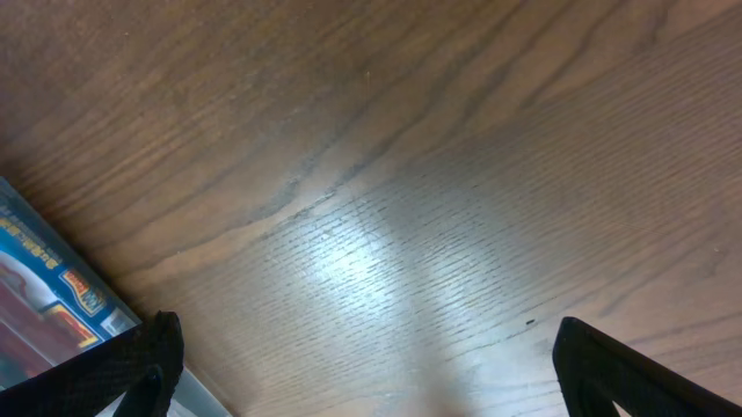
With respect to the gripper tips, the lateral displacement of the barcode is 174 mm left.
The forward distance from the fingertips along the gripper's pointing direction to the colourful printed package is 119 mm.
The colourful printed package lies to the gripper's left.
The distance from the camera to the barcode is 259 mm.
